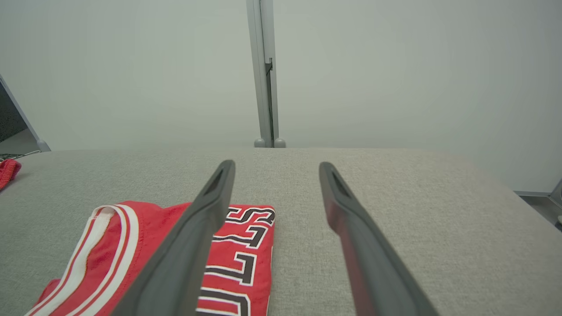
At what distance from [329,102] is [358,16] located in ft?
0.75

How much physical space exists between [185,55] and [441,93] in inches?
29.48

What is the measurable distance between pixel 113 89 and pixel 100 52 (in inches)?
4.63

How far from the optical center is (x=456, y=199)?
28.9cm

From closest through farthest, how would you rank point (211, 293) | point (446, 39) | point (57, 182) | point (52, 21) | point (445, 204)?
point (211, 293), point (445, 204), point (57, 182), point (446, 39), point (52, 21)

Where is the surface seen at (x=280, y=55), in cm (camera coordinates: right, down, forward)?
(0.2, -28.0, 60.0)

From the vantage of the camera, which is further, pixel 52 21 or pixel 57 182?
pixel 52 21

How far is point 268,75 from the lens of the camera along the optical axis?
648 mm

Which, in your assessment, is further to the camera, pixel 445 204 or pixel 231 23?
pixel 231 23

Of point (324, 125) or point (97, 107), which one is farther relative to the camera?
point (97, 107)

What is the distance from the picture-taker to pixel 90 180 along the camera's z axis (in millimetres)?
363

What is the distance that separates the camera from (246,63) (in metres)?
0.62

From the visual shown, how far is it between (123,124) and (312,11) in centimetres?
74.9

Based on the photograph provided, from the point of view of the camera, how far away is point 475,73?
0.55m

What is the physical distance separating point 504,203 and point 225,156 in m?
0.44

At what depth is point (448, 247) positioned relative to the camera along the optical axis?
0.738ft

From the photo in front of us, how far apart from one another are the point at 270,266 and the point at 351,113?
22.13 inches

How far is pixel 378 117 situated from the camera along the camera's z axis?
0.65m

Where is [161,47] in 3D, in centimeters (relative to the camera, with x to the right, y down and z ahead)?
(-34.9, -32.1, 62.4)

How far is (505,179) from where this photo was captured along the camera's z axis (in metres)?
0.70

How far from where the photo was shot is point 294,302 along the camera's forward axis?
0.18 meters

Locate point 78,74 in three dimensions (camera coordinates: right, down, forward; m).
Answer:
(-0.682, -0.273, 0.698)

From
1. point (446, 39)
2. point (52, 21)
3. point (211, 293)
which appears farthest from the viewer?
point (52, 21)
